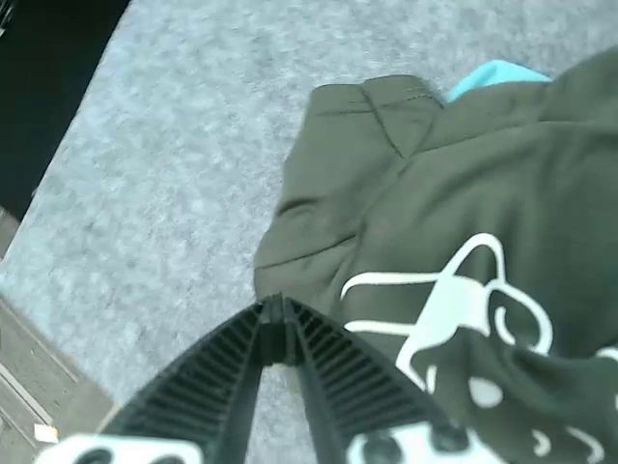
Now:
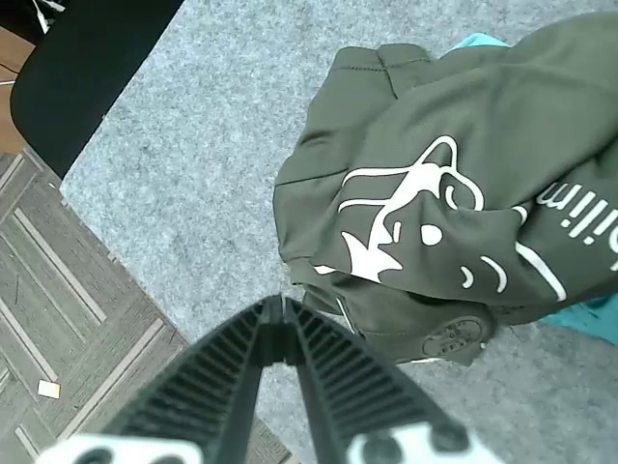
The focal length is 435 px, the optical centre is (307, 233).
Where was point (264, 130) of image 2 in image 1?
[230, 196]
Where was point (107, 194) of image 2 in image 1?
[52, 285]
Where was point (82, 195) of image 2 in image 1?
[23, 287]
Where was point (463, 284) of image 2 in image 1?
[535, 449]
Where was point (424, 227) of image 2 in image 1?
[474, 382]
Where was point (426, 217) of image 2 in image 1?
[475, 365]
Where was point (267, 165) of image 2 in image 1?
[241, 240]
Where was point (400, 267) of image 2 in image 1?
hidden
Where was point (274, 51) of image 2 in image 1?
[230, 96]
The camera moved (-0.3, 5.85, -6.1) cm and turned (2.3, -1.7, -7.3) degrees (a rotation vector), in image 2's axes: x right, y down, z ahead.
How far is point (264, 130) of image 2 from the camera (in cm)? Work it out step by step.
Match in image 1: (230, 196)
Lens distortion: small
Without the rotation = (230, 196) rotated by (-2.3, 1.7, 7.3) degrees = (248, 205)
Parallax in y = 205 - 130 = 75 px
Pixels from centre = 205 - 233 = -28 px
Depth = (focal length * move down - pixels from centre * move ahead) / parallax = (435 * 5.85 - (-28) * (-6.1)) / 75 = (2544.75 - 170.8) / 75 = 2373.95 / 75 = 31.7 cm
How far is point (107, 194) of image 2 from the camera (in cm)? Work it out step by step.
Match in image 1: (52, 285)
Lens distortion: small
Without the rotation = (52, 285) rotated by (-2.3, 1.7, 7.3) degrees = (62, 270)
Parallax in y = 270 - 194 = 76 px
Pixels from centre = 270 - 233 = 37 px
Depth = (focal length * move down - pixels from centre * move ahead) / parallax = (435 * 5.85 - 37 * (-6.1)) / 76 = (2544.75 - (-225.7)) / 76 = 2770.45 / 76 = 36.5 cm
